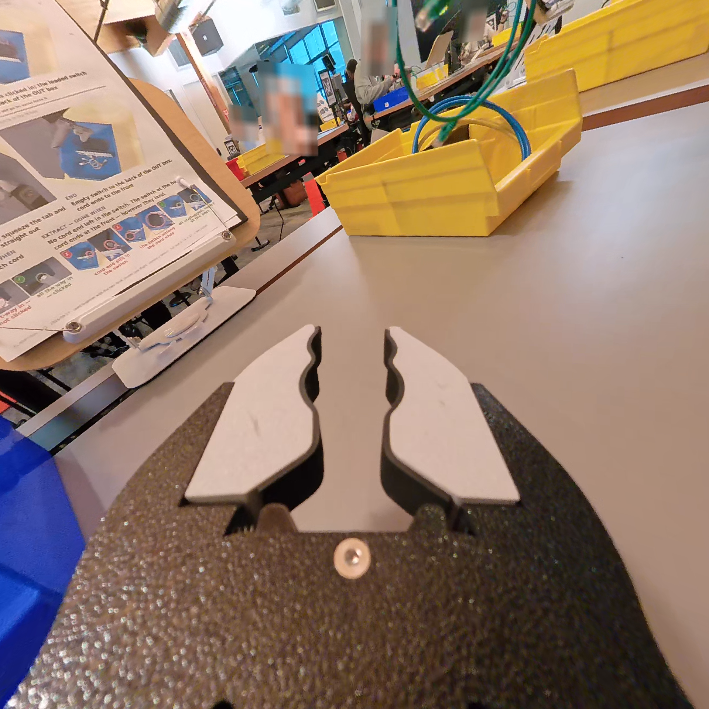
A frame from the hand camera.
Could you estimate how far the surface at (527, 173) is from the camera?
32.1 centimetres
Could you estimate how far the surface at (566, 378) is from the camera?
18.2 centimetres
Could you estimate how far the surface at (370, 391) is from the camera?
23.5 centimetres
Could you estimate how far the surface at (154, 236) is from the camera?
35.2 centimetres
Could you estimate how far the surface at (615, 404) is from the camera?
16.1 centimetres
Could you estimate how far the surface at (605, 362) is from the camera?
18.2 centimetres
